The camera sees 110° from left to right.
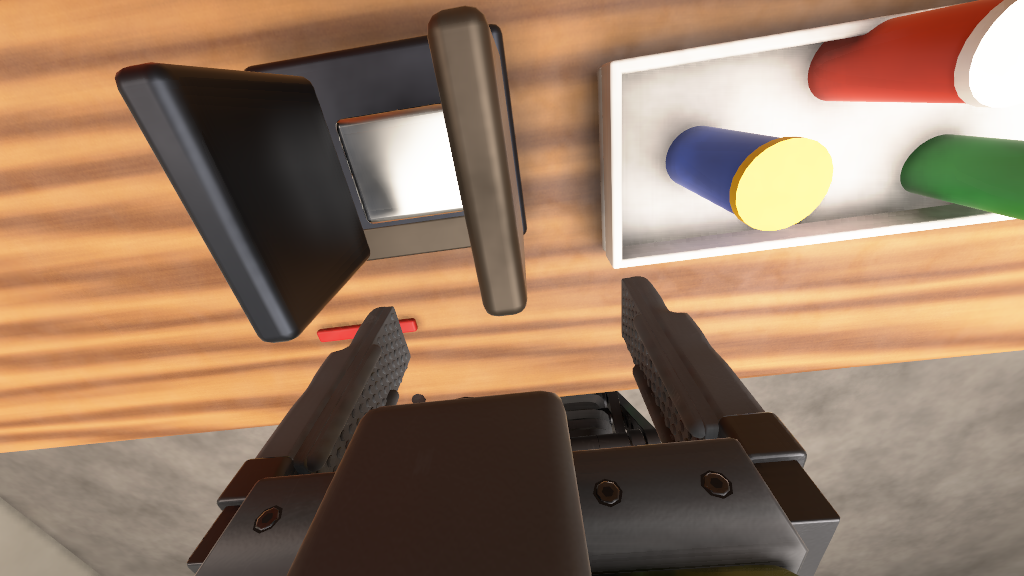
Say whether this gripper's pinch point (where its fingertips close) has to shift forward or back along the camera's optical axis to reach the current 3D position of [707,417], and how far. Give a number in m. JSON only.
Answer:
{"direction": "back", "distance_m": 0.074}

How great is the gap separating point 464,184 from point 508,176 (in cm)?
2.1

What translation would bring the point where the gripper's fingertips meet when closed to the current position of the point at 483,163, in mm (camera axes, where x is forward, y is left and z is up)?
(2, 12, 68)

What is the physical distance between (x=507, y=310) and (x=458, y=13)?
130 mm

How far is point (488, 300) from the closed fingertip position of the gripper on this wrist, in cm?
3.8

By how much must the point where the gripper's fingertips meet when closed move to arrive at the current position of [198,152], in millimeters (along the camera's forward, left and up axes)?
(3, 137, 74)

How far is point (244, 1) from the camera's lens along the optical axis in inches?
12.37

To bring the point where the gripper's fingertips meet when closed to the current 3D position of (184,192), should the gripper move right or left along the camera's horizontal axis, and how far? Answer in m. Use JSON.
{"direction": "left", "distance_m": 0.149}

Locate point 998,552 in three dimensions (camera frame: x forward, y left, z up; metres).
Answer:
(2.151, -2.873, -1.562)

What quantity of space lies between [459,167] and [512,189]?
2.9 centimetres

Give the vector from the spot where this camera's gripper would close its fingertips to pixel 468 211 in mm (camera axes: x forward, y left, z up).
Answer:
(14, 19, 50)

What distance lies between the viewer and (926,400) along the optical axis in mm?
1594

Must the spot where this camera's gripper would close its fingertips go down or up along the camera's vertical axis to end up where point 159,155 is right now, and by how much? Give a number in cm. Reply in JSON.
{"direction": "up", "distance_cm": 7.2}

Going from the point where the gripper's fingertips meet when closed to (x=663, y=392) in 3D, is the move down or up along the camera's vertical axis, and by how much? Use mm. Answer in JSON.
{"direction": "down", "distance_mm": 18}

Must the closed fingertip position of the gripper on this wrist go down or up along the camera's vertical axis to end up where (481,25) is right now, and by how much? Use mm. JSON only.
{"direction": "up", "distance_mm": 114}

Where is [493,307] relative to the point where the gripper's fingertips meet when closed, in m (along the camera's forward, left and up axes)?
(0.037, 0.009, 0.003)

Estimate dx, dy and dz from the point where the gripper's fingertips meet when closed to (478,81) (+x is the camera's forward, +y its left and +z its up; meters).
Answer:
(-0.012, 0.012, 0.096)

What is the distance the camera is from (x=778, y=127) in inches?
13.45

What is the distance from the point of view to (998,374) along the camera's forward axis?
1.524 metres

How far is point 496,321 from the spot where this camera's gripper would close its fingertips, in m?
0.310
